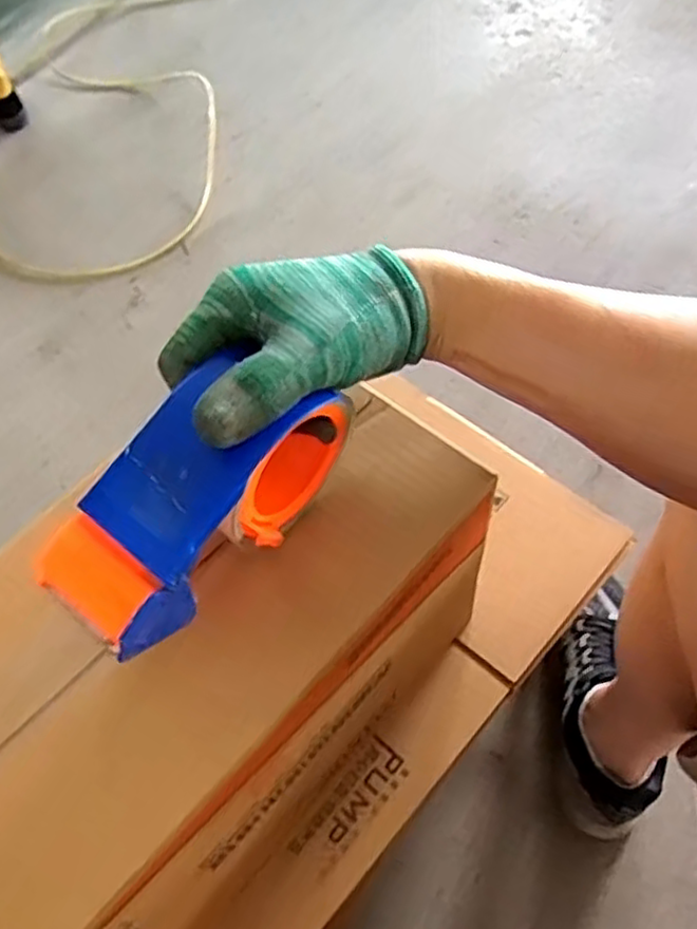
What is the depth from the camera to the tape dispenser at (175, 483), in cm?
33.9
